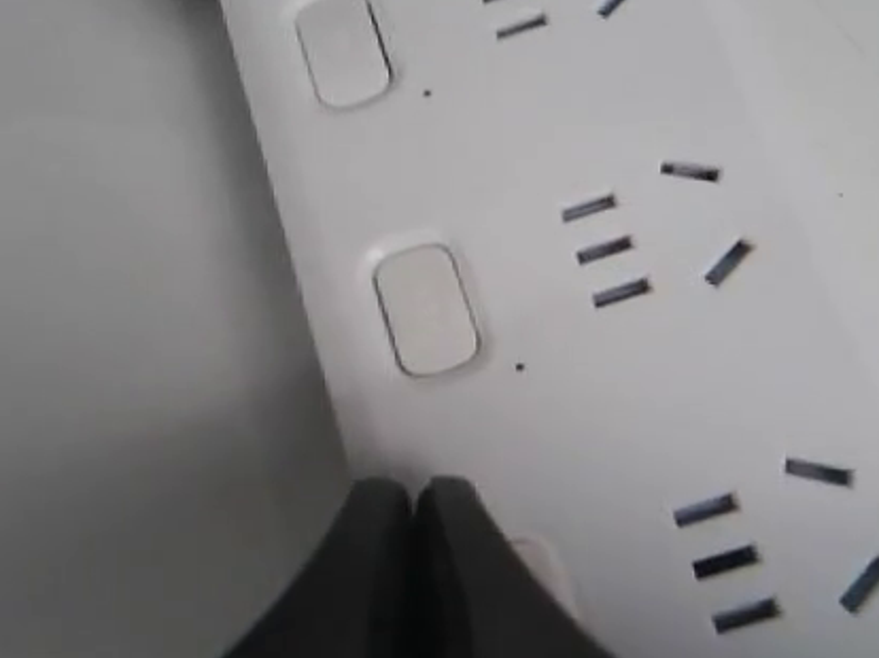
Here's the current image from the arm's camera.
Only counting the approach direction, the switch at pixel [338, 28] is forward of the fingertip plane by 0.05 m.
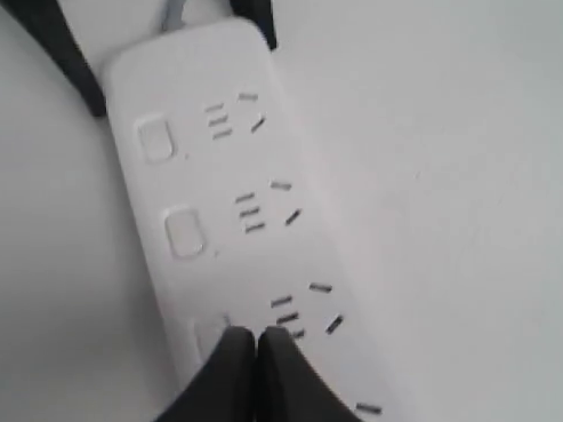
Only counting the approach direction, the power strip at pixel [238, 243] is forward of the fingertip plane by 0.08 m.
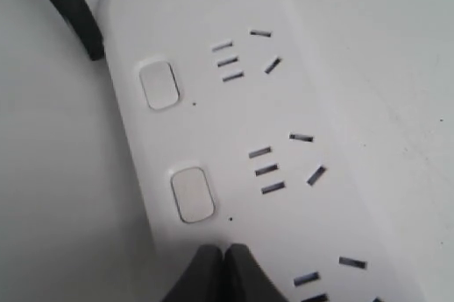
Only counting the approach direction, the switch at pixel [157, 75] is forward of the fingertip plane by 0.05 m.
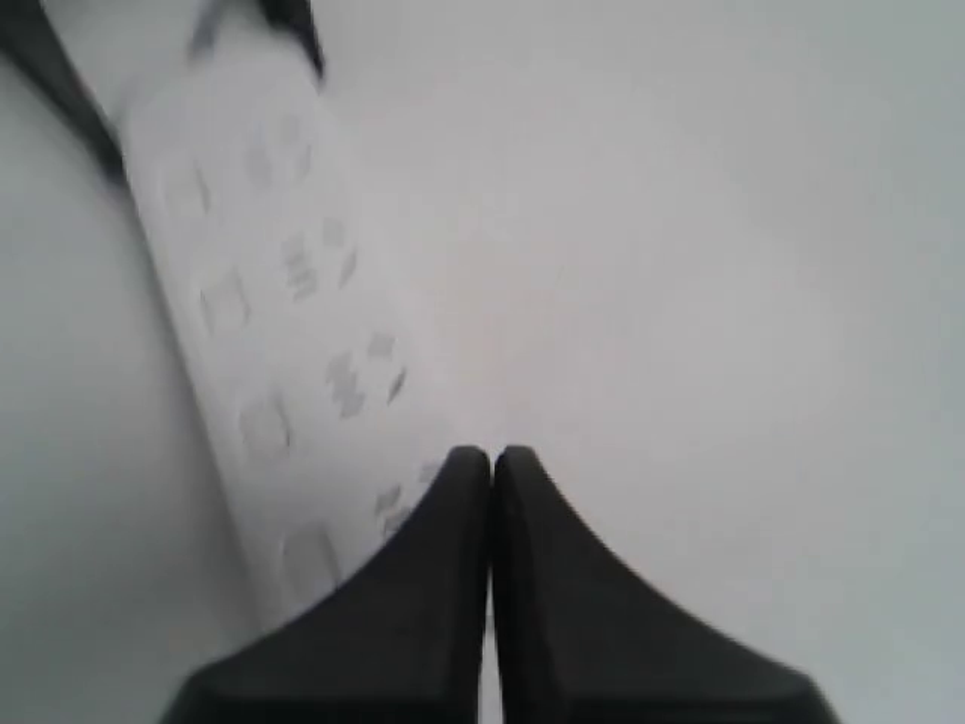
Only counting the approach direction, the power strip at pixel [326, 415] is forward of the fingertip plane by 0.11 m.
